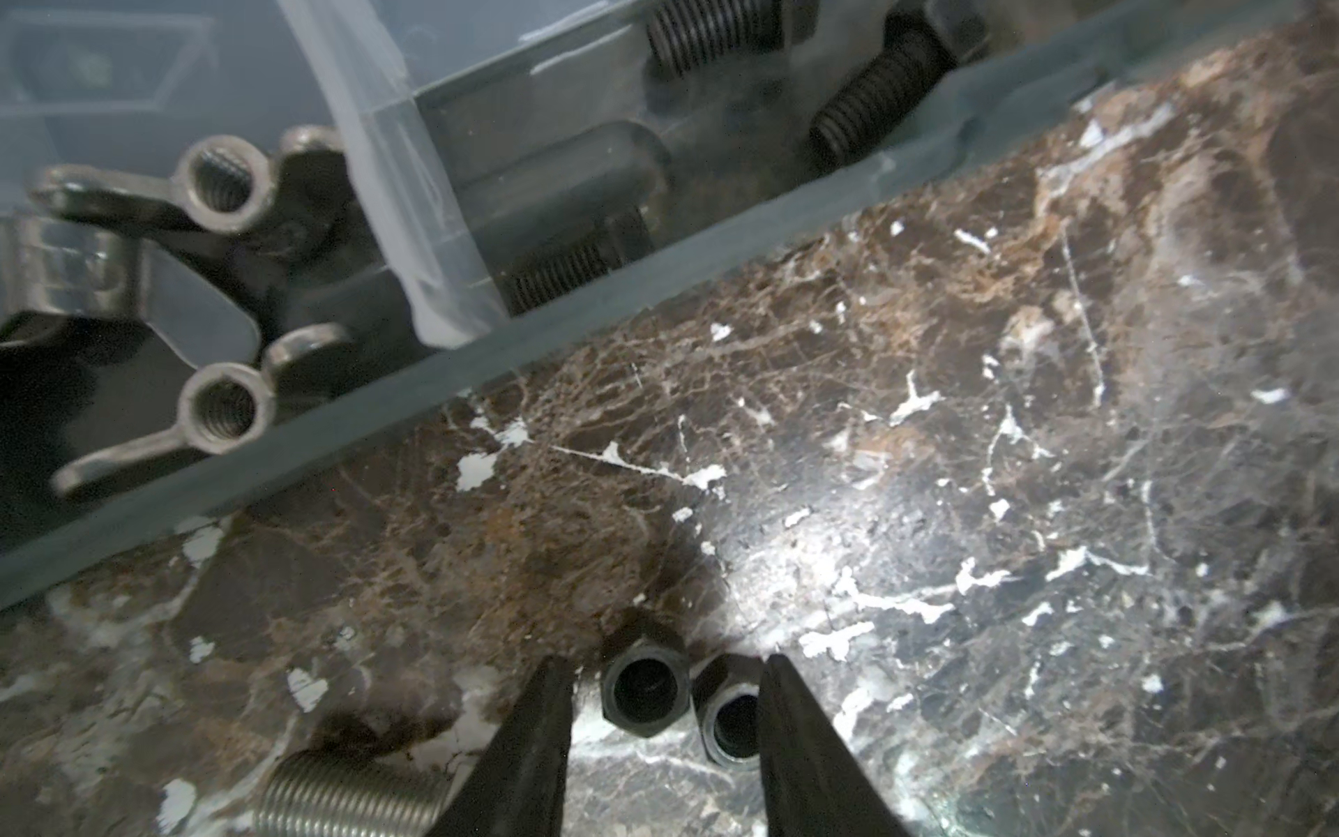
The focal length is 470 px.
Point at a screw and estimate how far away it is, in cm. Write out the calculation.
Pixel: (694, 30)
Endpoints: (648, 38), (807, 38)
Span in the image = 807 - 648 = 159 px
Physical span ~ 3.4 cm
Distance = focal length * physical span / span in the image = 470 * 3.4 / 159 = 10.1 cm
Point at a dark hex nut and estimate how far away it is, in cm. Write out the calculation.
Pixel: (644, 672)
Endpoints: (601, 674), (688, 674)
Span in the image = 688 - 601 = 87 px
Physical span ~ 2.0 cm
Distance = focal length * physical span / span in the image = 470 * 2.0 / 87 = 10.8 cm
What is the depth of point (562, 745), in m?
0.086
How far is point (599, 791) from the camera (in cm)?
12.0
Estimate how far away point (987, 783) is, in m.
0.130
